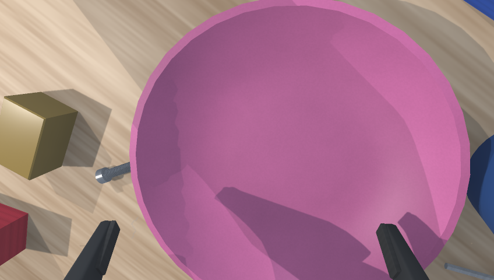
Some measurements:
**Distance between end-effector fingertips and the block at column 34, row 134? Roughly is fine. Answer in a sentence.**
The gap between the jaw tips and the block at column 34, row 134 is about 11 cm.

